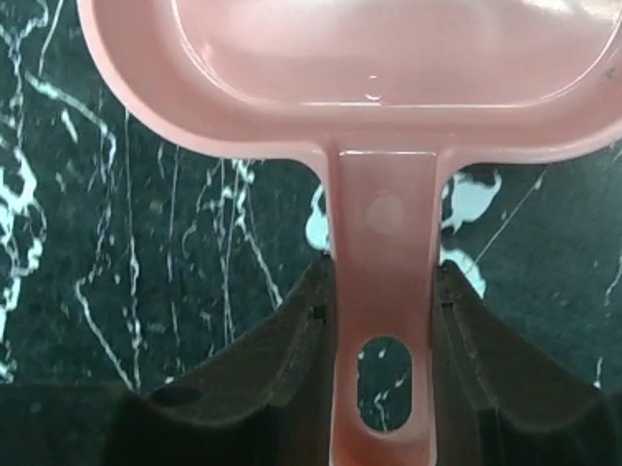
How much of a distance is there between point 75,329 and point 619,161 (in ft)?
0.729

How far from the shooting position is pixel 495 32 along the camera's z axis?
152 mm

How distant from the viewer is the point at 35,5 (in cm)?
22.0

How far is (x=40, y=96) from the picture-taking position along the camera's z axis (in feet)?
0.774

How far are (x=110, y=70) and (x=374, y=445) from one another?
103 mm

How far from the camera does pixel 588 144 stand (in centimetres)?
12.9

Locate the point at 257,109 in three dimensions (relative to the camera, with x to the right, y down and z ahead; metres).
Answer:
(-0.013, -0.031, 0.166)

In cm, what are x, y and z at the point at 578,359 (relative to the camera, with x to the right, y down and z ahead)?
(9.4, 4.5, 22.1)

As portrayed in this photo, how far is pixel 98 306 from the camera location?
0.901ft

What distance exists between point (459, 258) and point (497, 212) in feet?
0.071

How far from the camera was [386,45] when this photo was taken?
0.159 metres

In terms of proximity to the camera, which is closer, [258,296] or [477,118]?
[477,118]

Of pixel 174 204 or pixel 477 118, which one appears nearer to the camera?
pixel 477 118

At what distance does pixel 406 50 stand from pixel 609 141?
0.055 m

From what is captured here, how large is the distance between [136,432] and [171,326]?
0.233 meters

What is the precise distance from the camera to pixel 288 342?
0.098 metres

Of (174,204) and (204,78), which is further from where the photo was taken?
(174,204)

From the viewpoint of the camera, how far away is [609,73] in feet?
0.474

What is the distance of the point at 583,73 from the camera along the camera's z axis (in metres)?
0.149

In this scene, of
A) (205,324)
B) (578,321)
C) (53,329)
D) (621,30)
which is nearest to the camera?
(621,30)

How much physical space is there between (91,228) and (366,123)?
0.464 ft

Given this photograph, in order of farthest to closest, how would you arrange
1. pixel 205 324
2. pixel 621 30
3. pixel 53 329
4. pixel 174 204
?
pixel 53 329, pixel 205 324, pixel 174 204, pixel 621 30

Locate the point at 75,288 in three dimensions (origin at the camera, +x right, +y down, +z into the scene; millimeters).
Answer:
(-93, 22, 273)
